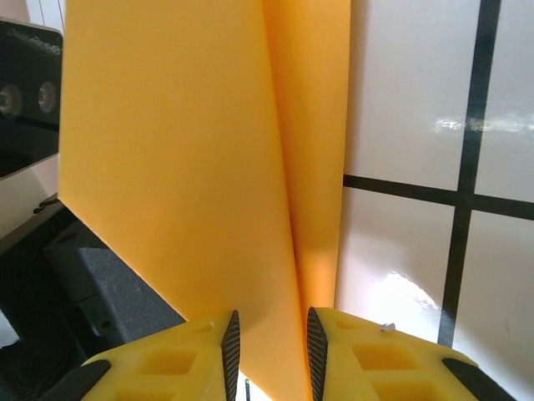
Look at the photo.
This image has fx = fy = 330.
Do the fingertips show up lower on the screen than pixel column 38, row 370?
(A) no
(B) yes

(A) no

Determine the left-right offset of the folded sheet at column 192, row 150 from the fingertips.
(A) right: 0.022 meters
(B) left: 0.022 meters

(B) left: 0.022 meters

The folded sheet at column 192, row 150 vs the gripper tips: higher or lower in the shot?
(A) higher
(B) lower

(A) higher

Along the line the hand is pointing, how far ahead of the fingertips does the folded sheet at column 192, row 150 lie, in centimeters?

1.6 centimeters

